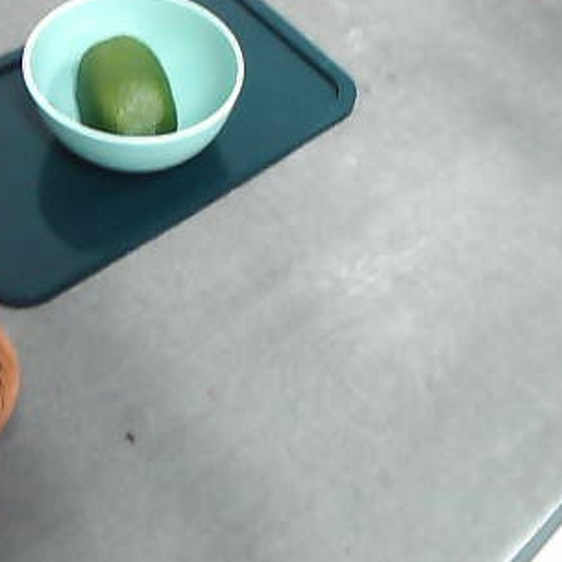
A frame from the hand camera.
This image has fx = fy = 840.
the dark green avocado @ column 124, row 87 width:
53 mm
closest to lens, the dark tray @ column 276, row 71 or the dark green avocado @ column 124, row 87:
the dark green avocado
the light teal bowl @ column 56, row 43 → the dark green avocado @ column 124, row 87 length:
58 mm
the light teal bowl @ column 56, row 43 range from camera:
491 mm
